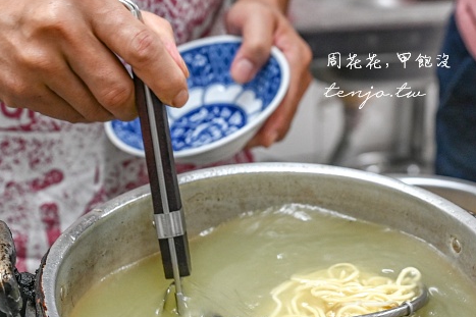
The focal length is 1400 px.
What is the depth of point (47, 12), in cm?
88.6
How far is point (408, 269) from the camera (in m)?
0.940
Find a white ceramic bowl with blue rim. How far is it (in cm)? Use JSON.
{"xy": [214, 104], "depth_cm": 118.9}
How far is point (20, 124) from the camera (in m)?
1.174
